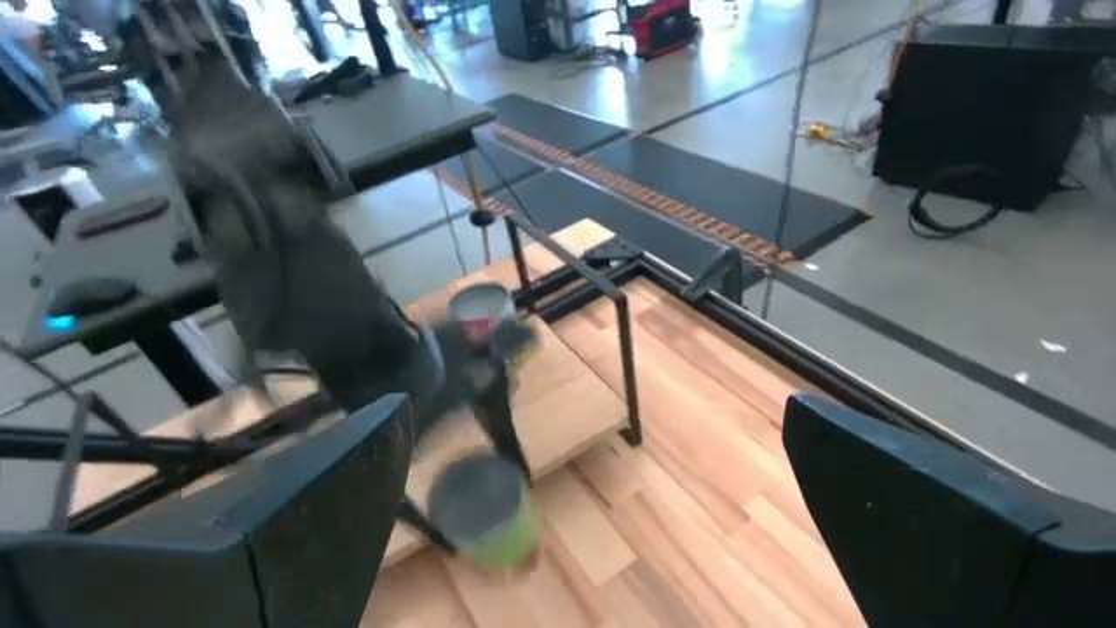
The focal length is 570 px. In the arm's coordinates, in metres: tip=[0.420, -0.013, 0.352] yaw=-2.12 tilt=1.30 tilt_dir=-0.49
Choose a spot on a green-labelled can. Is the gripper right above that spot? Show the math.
Green-labelled can: pixel (482, 511)
Spot straight below the gripper: below the image
Error right in the image ≈ -0.098 m
Error up in the image ≈ 0.131 m
Image right, in the arm's axes = (cos(yaw), sin(yaw)) = (cos(-2.12), sin(-2.12)) = (-0.522, -0.853)
Image up, in the arm's axes = (-sin(yaw), cos(yaw)) = (0.853, -0.522)
Move = error right * image right + error up * image up = -0.098 * (-0.522, -0.853) + 0.131 * (0.853, -0.522) = (0.163, 0.015) m
Target = tip + move = (0.420, -0.013) + (0.163, 0.015) = (0.583, 0.002) m
Distance to move = sqrt(0.163^2 + 0.015^2) = 0.164 m
Lined up (within 0.02 m)? 0.164 >= 0.02, so no
